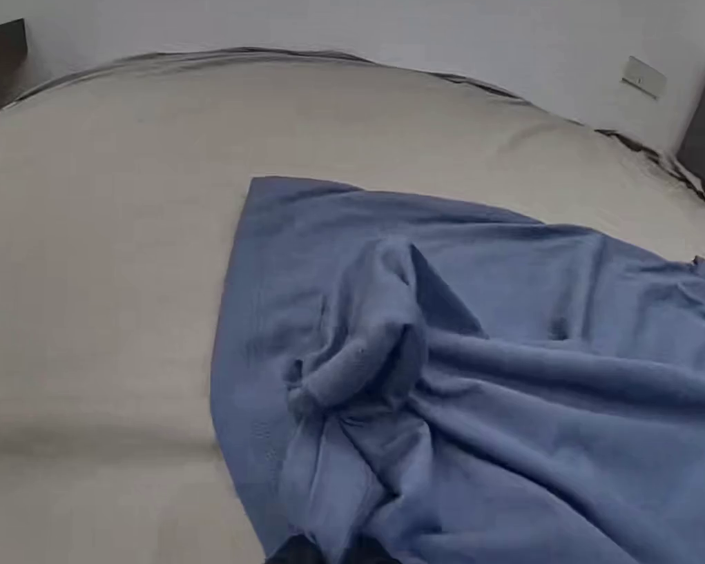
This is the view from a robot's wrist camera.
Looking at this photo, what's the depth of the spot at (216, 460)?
12.7 cm
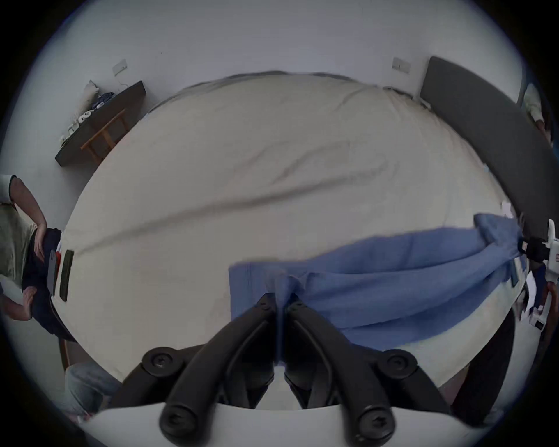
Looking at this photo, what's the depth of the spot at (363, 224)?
22.0 cm
